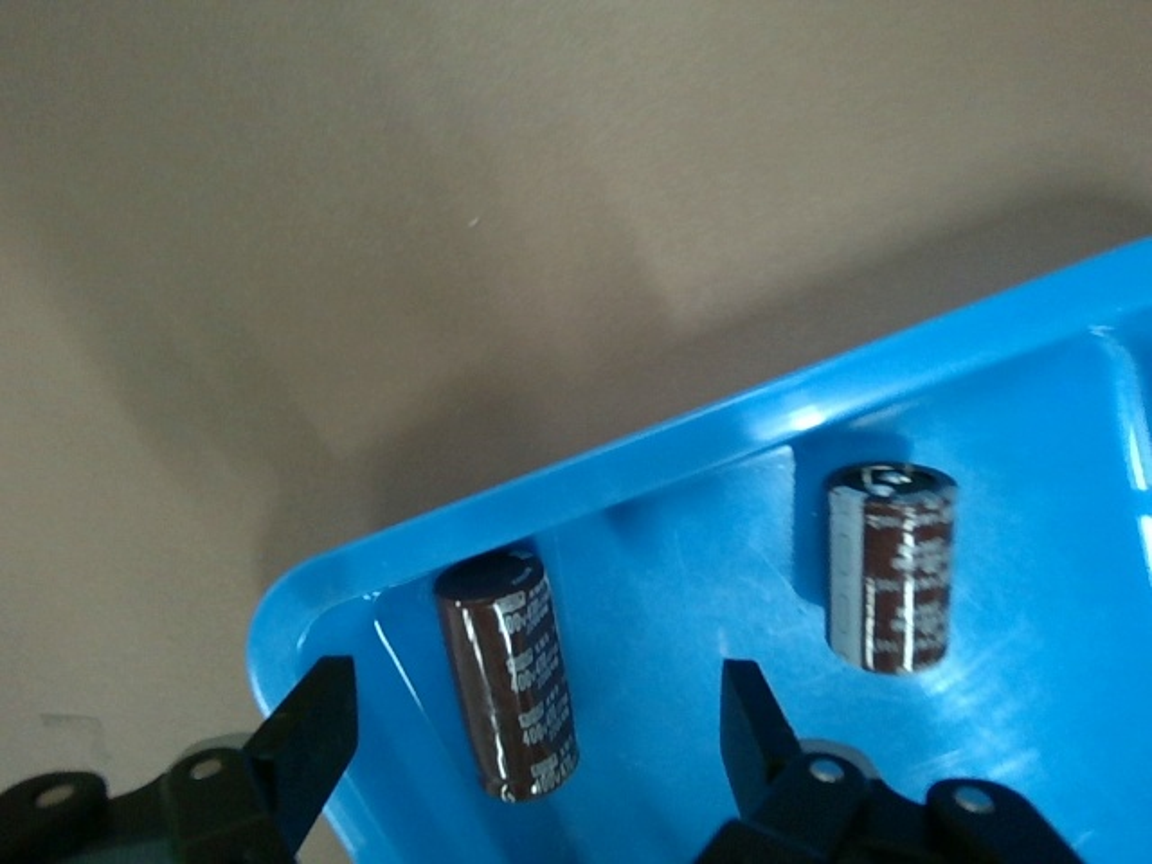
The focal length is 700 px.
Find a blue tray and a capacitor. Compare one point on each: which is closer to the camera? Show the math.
Blue tray: pixel (674, 535), depth ≈ 19.3 cm
Capacitor: pixel (494, 598), depth ≈ 17.1 cm
Compare the depths: 17.1 < 19.3
Closer to the camera: capacitor
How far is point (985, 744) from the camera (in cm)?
20.7
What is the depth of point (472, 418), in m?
0.19
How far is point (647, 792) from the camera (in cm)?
21.9
